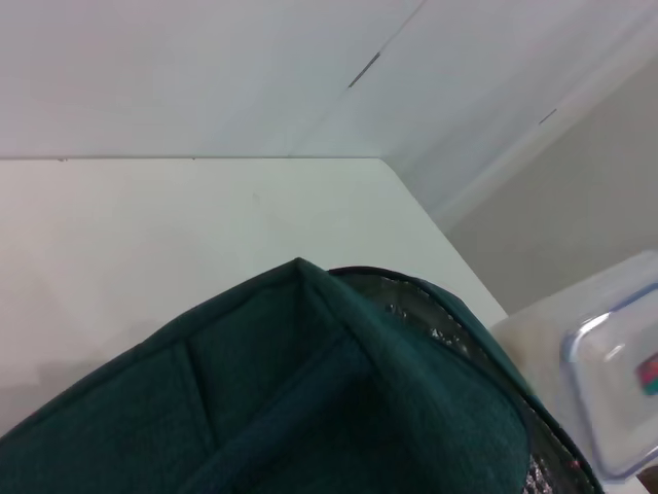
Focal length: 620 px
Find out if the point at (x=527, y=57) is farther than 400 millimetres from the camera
Yep.

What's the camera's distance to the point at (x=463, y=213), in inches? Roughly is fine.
That's 68 inches.

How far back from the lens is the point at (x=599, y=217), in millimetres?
Its depth is about 1635 millimetres.

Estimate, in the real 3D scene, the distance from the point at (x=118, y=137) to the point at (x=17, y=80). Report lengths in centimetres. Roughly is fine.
Roughly 11 centimetres.

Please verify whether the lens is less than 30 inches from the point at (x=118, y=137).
Yep.

